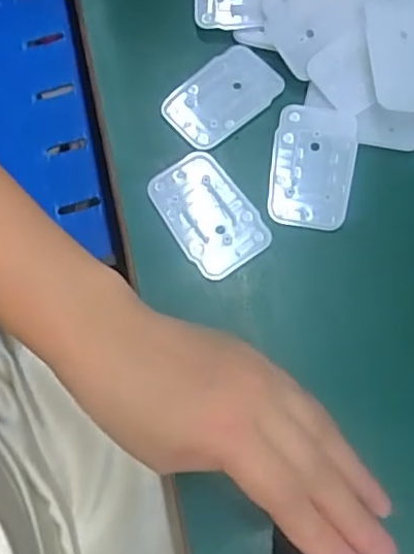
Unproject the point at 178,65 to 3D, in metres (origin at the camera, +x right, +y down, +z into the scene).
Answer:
(-0.017, -0.130, 0.364)

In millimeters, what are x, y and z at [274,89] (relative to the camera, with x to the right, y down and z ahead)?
(40, -112, 353)

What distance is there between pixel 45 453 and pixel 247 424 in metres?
0.22

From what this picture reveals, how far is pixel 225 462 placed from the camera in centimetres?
25.5

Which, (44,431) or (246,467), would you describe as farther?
(44,431)

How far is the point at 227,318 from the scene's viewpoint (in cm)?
32.2

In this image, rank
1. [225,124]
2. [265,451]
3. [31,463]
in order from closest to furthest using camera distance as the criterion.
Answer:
[265,451] < [225,124] < [31,463]

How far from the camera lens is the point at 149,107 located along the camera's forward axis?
0.35 meters

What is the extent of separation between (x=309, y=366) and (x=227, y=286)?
0.193 feet

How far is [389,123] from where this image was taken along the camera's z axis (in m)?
0.34

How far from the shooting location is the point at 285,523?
25.6 cm

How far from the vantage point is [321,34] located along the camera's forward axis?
1.134 ft

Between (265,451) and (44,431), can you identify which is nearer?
(265,451)

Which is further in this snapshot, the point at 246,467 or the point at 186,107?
the point at 186,107

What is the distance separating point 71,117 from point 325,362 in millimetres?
461

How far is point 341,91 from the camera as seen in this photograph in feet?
1.12

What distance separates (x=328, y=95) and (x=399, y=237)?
3.55 inches

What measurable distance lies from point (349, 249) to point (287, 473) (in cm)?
12.6

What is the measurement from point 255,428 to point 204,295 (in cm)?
9.1

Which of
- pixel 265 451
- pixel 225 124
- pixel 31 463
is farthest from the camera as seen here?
pixel 31 463

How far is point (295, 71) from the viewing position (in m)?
0.35

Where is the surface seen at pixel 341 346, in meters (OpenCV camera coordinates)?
(0.069, 0.034, 0.319)

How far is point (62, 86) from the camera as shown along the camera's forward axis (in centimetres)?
67.6
